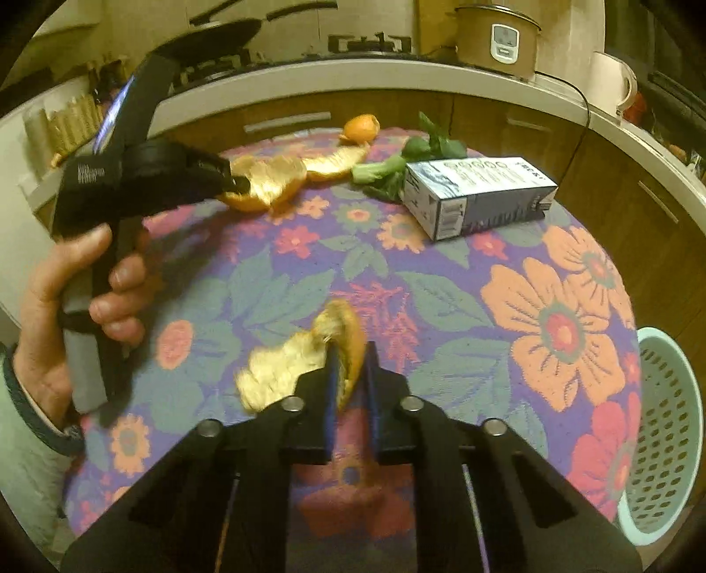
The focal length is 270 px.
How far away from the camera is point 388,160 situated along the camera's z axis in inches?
8.83

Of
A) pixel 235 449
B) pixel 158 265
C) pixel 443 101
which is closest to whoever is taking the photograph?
pixel 235 449

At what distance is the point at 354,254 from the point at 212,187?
108 mm

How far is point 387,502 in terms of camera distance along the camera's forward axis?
90 millimetres

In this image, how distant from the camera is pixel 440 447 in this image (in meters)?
0.059

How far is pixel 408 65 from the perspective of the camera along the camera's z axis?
322 millimetres

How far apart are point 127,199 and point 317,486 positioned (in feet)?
0.547

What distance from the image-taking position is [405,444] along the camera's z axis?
0.214 feet

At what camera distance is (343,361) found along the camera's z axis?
0.117 m

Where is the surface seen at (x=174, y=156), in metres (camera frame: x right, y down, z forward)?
(-0.094, -0.069, 0.110)

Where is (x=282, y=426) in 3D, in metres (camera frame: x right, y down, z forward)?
(-0.020, 0.039, 0.068)

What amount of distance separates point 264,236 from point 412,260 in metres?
0.116

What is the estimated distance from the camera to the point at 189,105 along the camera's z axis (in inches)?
11.90

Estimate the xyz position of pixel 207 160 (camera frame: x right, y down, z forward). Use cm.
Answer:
(-8.7, -7.6, 13.4)

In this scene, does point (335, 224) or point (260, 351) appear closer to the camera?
point (260, 351)

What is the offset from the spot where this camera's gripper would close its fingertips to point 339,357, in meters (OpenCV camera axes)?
(-0.007, -0.006, -0.016)

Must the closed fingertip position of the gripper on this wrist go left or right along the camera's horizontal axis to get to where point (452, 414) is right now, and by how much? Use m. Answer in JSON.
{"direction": "right", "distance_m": 0.047}

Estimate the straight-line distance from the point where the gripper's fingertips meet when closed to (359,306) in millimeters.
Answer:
39

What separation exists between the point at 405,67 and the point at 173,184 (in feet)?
1.329

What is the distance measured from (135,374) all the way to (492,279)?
0.819 ft

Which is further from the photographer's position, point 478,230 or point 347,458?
point 478,230

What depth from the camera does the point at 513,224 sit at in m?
0.199

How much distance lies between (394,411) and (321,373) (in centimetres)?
3.2

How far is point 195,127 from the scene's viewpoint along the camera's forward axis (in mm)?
339

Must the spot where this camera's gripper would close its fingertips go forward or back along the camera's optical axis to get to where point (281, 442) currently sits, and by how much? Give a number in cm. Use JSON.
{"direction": "back", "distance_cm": 6.6}

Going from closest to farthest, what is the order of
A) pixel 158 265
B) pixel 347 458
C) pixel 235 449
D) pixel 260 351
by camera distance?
pixel 235 449 < pixel 347 458 < pixel 260 351 < pixel 158 265

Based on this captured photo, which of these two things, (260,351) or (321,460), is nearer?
(321,460)
